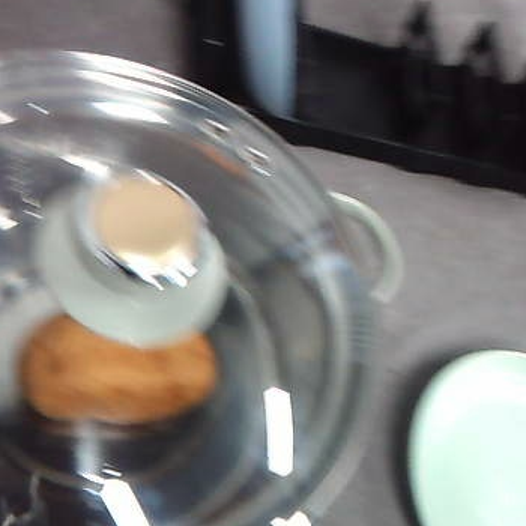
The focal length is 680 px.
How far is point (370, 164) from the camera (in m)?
0.584
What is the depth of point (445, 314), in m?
0.548
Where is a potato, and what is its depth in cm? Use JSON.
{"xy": [117, 368], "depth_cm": 32.6}
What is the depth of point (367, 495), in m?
0.461
